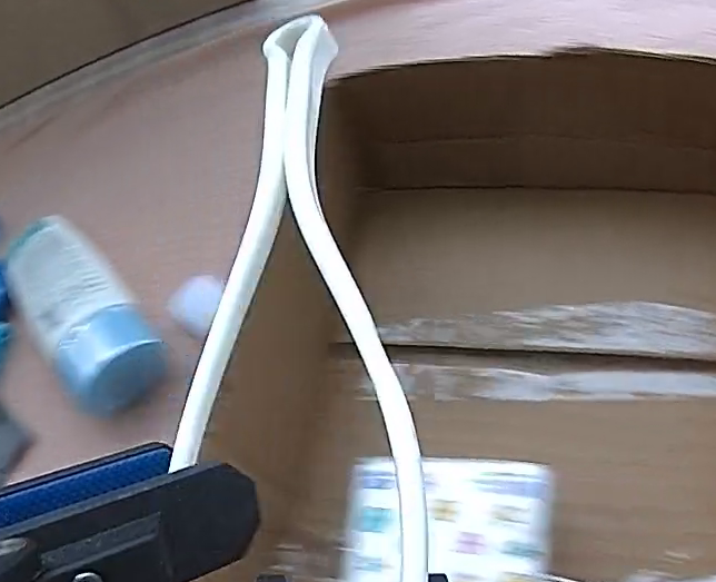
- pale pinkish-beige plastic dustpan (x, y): Not in view
